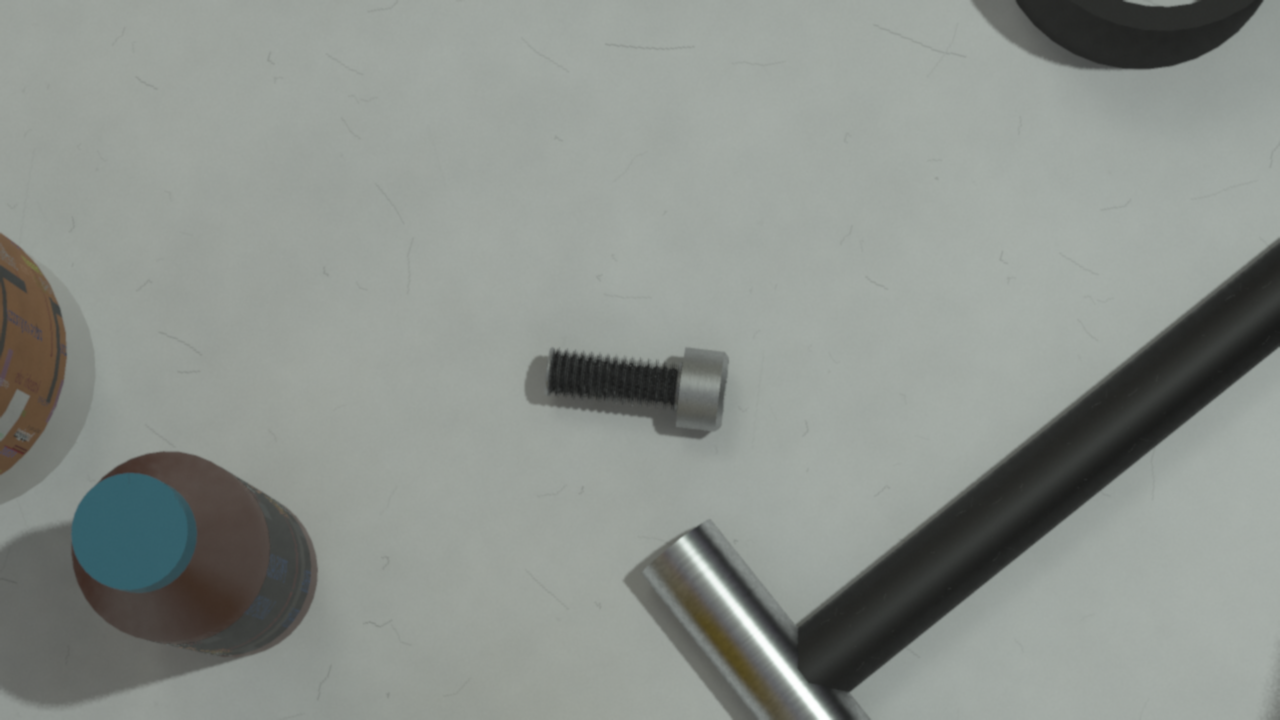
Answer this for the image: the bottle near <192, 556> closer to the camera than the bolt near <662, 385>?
Yes
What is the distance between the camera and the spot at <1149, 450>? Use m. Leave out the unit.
0.870
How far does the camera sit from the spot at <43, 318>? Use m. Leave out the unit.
0.830
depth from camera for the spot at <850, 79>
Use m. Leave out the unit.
0.904
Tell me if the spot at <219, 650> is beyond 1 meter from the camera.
No
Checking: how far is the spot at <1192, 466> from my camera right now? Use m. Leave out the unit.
0.883
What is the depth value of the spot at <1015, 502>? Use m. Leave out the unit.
0.858
